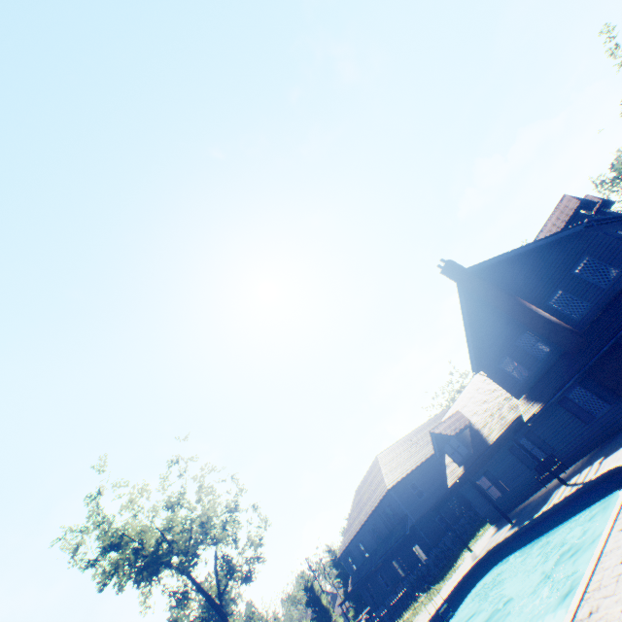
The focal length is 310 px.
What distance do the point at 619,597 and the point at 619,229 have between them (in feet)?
60.1

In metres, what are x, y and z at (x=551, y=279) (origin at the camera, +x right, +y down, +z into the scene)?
(13.05, -1.71, 16.88)

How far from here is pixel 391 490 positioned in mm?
31516

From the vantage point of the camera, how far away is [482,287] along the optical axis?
63.3 feet

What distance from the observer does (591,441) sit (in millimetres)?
16969

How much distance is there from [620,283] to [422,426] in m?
34.7

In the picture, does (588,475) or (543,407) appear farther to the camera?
(543,407)

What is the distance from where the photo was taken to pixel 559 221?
21.3m

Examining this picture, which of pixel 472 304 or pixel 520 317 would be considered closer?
pixel 520 317

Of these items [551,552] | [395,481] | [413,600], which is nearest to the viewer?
[551,552]

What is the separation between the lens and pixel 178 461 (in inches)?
1099

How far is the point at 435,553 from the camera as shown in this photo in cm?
2497

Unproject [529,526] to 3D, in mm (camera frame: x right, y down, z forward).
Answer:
(10956, 10810, 15617)

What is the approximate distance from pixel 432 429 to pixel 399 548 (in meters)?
16.3

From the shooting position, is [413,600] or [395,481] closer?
[413,600]

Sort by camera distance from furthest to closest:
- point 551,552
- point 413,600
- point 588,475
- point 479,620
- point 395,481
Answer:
1. point 395,481
2. point 413,600
3. point 479,620
4. point 551,552
5. point 588,475

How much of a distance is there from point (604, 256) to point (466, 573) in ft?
60.7

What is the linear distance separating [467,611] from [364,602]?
3685cm

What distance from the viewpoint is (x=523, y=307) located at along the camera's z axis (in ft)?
58.1

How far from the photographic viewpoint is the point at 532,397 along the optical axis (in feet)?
60.4

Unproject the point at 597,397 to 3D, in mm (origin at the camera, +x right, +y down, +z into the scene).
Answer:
(15041, 4520, 16344)

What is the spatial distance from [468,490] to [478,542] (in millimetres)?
3294

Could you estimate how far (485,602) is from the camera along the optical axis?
55.2 feet
